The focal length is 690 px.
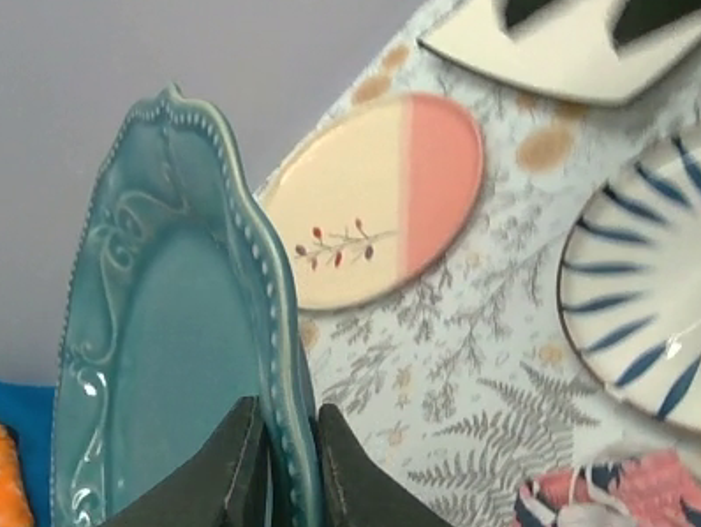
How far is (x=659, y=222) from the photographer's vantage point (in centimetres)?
42.1

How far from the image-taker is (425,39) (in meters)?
0.612

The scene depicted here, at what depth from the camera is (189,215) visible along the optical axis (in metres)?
0.190

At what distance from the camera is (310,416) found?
0.124m

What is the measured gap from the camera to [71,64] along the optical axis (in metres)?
0.550

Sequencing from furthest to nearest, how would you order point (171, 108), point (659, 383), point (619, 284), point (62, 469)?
point (619, 284) > point (659, 383) > point (62, 469) > point (171, 108)

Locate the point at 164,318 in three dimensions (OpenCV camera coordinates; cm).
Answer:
(-5.7, 1.7, 20.6)

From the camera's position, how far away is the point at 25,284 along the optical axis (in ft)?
1.951

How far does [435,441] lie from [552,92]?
0.852ft

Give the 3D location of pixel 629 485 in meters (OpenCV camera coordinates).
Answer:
(0.131, 0.104, 0.324)

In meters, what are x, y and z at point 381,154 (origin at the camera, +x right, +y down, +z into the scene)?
(0.024, -0.089, 0.585)

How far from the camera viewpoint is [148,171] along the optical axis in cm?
19.3

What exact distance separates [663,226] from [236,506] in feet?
1.283

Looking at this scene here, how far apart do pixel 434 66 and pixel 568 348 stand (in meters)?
0.311

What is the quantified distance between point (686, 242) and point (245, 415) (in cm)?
35.2

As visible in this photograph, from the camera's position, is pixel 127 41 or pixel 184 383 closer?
pixel 184 383

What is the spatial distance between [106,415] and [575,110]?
1.341 ft

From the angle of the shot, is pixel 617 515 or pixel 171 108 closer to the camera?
pixel 171 108

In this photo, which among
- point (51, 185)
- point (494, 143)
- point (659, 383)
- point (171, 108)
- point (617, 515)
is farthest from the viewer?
point (51, 185)

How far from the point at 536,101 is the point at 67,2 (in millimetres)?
364

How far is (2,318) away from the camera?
0.596 meters

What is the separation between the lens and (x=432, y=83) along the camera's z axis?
0.614m
